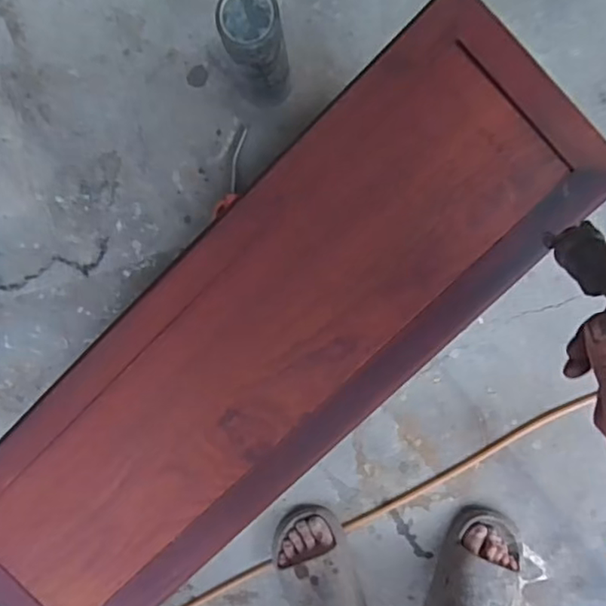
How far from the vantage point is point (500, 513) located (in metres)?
0.851

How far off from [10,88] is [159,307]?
52.8cm

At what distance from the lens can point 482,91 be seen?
0.509 meters

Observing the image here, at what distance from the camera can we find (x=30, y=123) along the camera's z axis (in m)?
0.851

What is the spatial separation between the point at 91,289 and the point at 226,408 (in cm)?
43.1

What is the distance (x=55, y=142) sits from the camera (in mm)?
853

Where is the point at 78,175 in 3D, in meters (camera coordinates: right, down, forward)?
(-0.326, -0.182, 0.858)

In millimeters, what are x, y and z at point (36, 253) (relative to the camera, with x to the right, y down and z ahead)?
(-393, -71, 861)

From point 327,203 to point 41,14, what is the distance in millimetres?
599

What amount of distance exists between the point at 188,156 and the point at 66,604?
59.3 centimetres

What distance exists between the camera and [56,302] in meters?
0.868

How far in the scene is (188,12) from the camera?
33.17 inches

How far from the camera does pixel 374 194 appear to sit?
1.682 ft

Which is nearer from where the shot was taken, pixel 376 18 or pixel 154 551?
pixel 154 551

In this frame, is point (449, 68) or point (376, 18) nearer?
point (449, 68)

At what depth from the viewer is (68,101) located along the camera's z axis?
0.849 meters

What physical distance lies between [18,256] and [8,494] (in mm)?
436

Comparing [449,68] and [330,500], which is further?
[330,500]

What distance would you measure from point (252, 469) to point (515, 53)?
1.380ft

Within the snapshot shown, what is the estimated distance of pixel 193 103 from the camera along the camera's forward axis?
0.851 metres

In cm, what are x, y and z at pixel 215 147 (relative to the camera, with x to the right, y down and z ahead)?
(-12.4, -21.7, 85.1)
